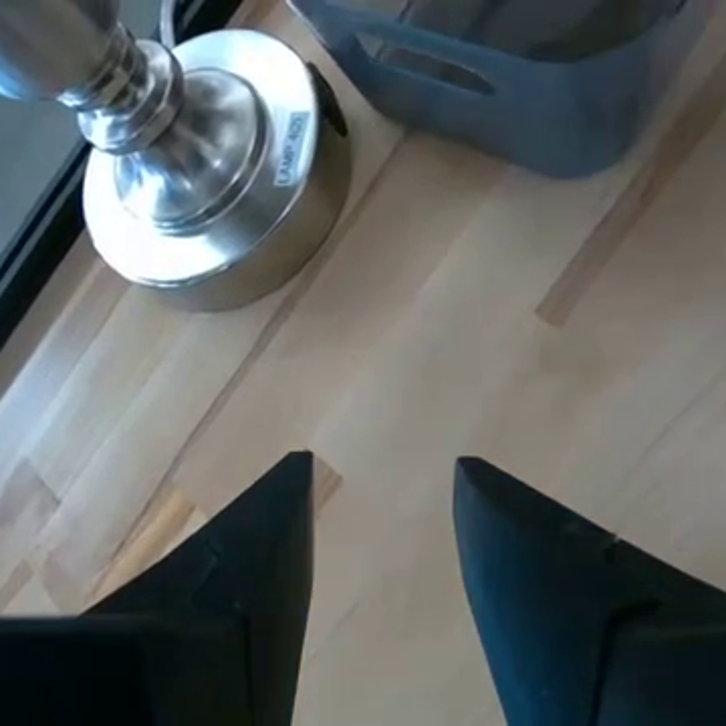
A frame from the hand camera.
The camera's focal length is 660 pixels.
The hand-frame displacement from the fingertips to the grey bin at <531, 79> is 0.053 m to the right, 0.071 m up and 0.122 m forward.
